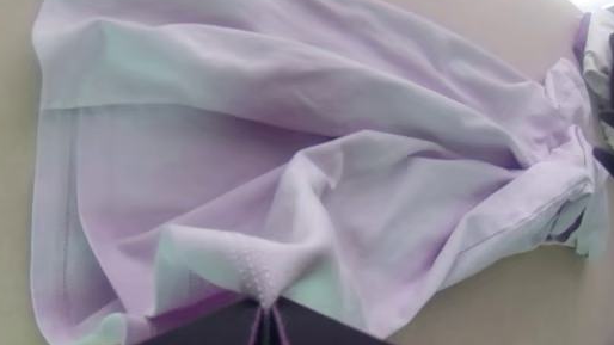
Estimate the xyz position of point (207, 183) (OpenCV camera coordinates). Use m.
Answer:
(-0.052, 0.005, 0.213)

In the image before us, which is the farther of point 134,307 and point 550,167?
point 550,167

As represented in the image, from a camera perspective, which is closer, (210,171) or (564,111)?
(210,171)

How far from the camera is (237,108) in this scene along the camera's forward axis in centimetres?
21.5

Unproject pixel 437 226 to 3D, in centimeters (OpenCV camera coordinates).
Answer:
(9.2, 3.6, 27.7)

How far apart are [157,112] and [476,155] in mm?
239

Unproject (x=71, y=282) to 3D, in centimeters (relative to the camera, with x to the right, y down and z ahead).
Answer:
(-11.1, 5.1, 16.7)

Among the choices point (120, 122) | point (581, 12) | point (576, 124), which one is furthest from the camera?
point (581, 12)

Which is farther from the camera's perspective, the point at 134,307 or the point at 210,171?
the point at 210,171

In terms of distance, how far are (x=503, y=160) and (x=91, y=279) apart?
0.32 meters

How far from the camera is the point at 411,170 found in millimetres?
274

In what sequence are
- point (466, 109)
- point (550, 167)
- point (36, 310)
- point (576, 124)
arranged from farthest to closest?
point (576, 124) → point (550, 167) → point (466, 109) → point (36, 310)

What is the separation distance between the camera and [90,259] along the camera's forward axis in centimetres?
17.4

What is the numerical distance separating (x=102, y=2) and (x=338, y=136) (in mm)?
159

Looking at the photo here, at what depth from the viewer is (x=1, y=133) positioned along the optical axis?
16.0 cm

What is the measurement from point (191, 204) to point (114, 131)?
0.182ft

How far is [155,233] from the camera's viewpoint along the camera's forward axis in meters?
0.19

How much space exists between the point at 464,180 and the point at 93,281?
25.8 cm

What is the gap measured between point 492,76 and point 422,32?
0.325ft

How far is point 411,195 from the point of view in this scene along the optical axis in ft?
0.89

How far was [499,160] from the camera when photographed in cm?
32.7

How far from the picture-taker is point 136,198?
7.57 inches

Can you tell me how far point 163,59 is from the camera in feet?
0.62
